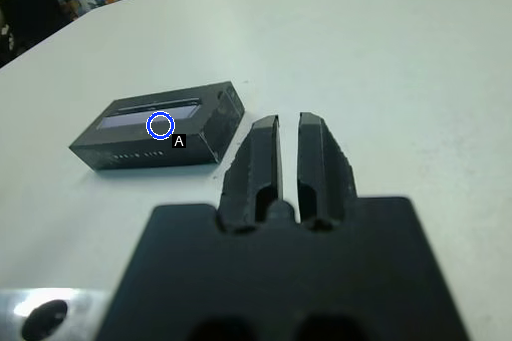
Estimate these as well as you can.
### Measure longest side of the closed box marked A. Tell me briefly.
About 0.122 m.

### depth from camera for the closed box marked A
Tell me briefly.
Approximately 0.192 m.

